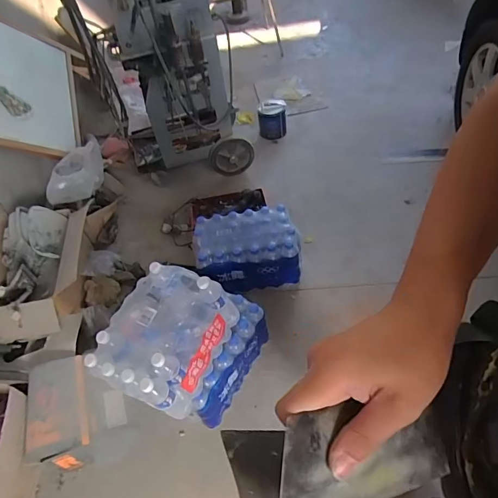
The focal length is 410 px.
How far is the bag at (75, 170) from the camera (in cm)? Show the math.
Endpoints: (47, 200), (101, 155)
Real span ≈ 30.1 cm
Span in the image = √((101 - 47)² + (200 - 155)²) = 70 px
Depth = focal length · real span / span in the image = 410 · 30.1 / 70 = 176.3 cm
